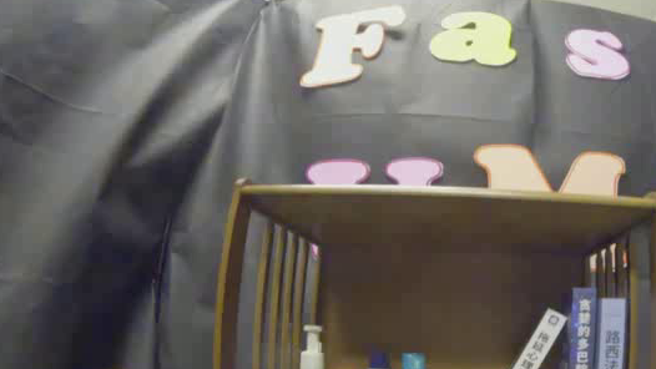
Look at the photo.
distance between the white pump bottle near (311, 359) and the wooden cabinet near (260, 304):
17.3 cm.
range the surface at (213, 183) to the surface at (317, 21):
70.8 cm.
the surface at (288, 81) / the surface at (600, 237) distance:
94.7 cm.
the surface at (413, 155) ↔ the surface at (329, 358) distance:
54.4 cm.
the surface at (600, 237) range from camera:
53.0 cm.
deeper of the white pump bottle near (311, 359) and the surface at (213, 183):
The surface at (213, 183).
